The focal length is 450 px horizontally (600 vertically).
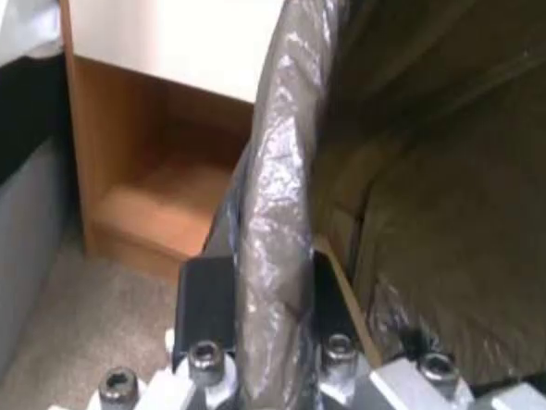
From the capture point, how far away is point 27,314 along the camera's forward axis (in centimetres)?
63.7

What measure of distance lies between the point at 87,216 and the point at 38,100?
0.182 m

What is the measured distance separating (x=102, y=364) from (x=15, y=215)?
0.662 feet

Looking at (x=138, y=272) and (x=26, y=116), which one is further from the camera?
(x=138, y=272)

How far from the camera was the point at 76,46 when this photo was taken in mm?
582

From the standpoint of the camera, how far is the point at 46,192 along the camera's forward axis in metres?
0.659

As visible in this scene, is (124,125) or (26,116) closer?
(26,116)

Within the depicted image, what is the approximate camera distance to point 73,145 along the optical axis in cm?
72.5

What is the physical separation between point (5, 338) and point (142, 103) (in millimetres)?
387

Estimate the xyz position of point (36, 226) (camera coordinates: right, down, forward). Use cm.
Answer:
(-35.9, 2.4, 64.1)

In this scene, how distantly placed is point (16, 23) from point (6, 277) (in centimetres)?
25.9

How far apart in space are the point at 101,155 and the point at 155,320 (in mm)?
222

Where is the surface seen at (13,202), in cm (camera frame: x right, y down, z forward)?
(-35.7, -0.4, 57.6)

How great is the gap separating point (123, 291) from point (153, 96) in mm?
295

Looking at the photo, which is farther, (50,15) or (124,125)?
(124,125)

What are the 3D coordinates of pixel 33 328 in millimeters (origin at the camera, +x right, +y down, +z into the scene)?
(-366, 141, 639)

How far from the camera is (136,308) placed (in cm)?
69.8

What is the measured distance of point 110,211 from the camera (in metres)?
0.733

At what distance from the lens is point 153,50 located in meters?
0.561

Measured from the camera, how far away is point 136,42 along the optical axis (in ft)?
1.842

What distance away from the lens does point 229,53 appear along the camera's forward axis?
0.541 metres
